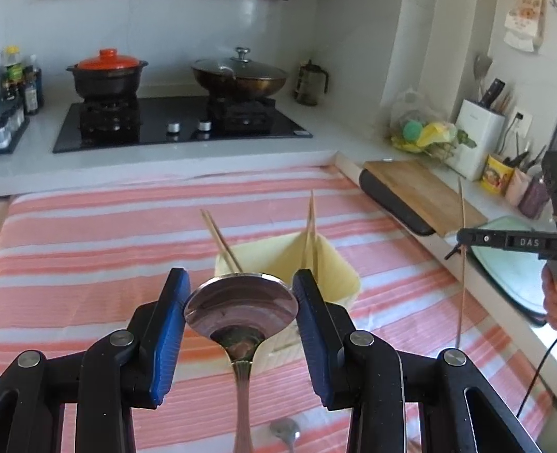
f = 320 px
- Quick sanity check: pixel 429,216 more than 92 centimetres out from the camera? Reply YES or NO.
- NO
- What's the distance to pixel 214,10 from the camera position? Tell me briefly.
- I'd say 100.3 centimetres.
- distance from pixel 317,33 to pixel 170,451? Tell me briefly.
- Around 145.6 centimetres.
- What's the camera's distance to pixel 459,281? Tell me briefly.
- That's 60.5 centimetres.
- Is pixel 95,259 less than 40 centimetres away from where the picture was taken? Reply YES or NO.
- NO
